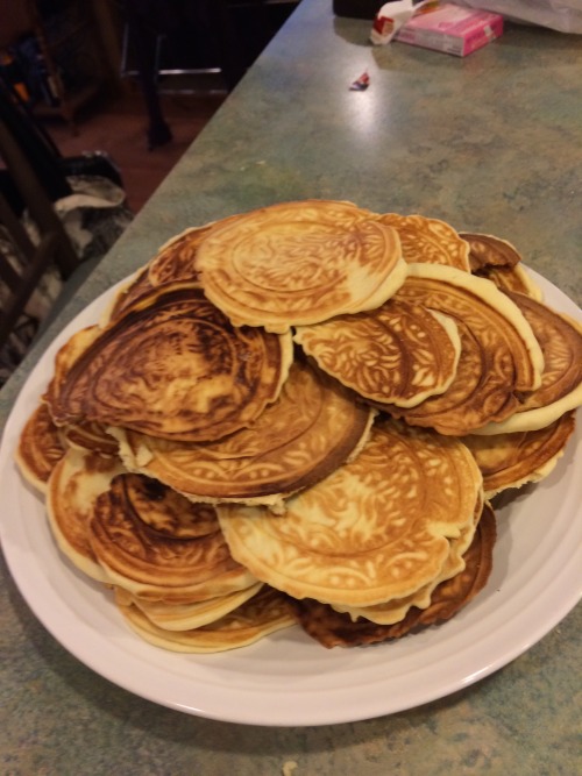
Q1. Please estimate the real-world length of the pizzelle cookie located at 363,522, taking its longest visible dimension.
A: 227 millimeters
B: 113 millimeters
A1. B

